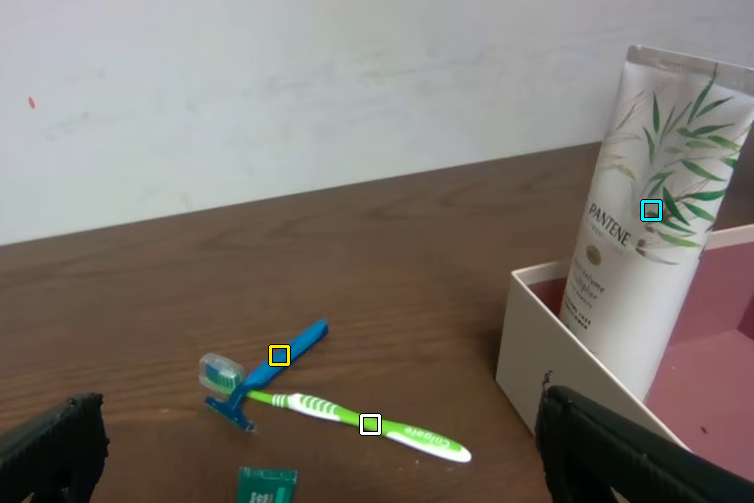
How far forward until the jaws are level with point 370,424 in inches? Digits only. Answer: 5.5
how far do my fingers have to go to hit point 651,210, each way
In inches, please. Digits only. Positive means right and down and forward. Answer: [+5.5, -0.2, +4.1]
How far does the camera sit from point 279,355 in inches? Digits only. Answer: 13.4
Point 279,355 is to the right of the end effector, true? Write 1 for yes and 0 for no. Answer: 0
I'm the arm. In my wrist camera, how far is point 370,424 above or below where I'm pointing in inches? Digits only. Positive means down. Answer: +6.0
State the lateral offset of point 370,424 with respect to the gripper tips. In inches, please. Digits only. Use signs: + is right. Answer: +1.5
